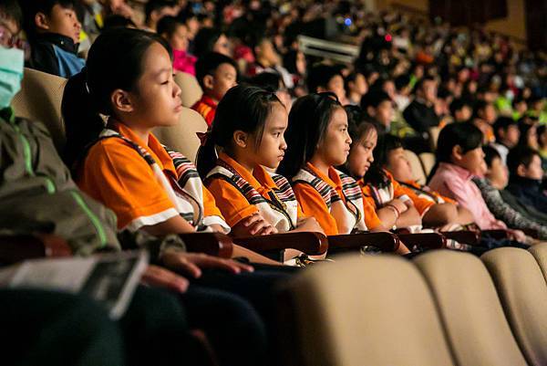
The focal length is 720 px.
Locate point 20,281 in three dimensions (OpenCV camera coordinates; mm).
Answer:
(-295, 115, 841)

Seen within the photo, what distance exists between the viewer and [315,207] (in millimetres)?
2248

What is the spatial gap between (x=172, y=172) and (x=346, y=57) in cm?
691

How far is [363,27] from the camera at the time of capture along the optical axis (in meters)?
9.34

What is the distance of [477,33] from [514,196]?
9429 millimetres

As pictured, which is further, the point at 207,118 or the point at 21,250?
the point at 207,118

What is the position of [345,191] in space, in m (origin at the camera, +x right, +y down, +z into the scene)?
(0.24, 0.03, 2.40)

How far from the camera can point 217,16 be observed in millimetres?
6961

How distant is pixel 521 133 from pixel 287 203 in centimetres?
377

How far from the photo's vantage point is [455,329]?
1279 mm

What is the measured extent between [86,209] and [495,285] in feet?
2.90

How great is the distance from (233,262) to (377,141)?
178cm

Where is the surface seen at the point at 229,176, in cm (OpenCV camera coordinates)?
(-12, -2, 198)

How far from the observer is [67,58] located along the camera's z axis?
8.36 ft

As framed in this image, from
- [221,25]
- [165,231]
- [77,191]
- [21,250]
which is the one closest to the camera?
[21,250]

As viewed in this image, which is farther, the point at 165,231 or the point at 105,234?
the point at 165,231

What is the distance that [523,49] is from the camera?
44.8 feet

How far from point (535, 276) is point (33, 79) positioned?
1.29 m

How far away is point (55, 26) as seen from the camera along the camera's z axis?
2.65 metres

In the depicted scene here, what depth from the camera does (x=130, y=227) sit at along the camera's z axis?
1.40m

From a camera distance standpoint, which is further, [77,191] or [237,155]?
[237,155]

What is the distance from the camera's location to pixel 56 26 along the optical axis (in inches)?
104

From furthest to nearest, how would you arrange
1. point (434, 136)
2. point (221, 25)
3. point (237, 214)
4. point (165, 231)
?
point (221, 25)
point (434, 136)
point (237, 214)
point (165, 231)
